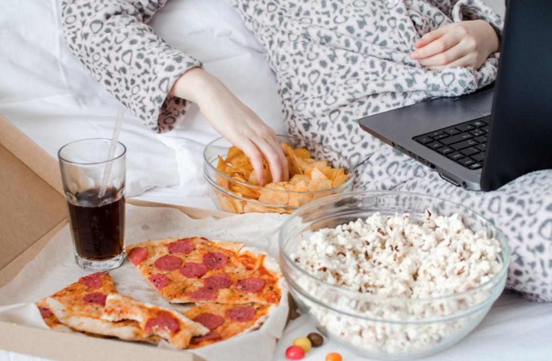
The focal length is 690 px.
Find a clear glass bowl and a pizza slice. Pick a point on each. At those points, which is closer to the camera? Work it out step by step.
Clear glass bowl: at (247, 192), depth ≈ 86.3 cm
Pizza slice: at (207, 271), depth ≈ 75.1 cm
Comparison: 75.1 < 86.3
Answer: pizza slice
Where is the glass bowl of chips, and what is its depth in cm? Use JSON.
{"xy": [271, 196], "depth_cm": 83.5}
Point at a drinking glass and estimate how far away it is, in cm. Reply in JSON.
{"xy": [92, 207], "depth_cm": 72.0}
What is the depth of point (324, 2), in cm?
98.2
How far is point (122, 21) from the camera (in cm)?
95.1
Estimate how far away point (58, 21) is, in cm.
99.4
